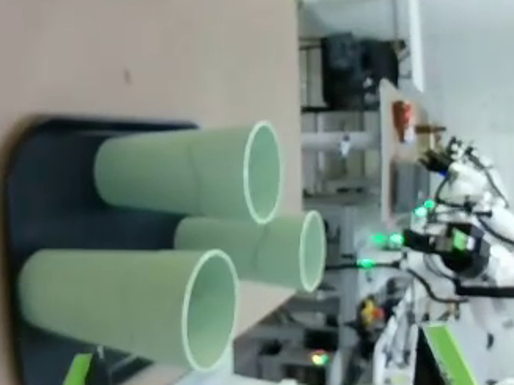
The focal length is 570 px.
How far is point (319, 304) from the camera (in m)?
2.511
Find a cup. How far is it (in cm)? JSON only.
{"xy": [164, 305], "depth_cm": 36.5}
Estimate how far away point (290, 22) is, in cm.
106.7
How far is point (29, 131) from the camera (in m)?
0.449
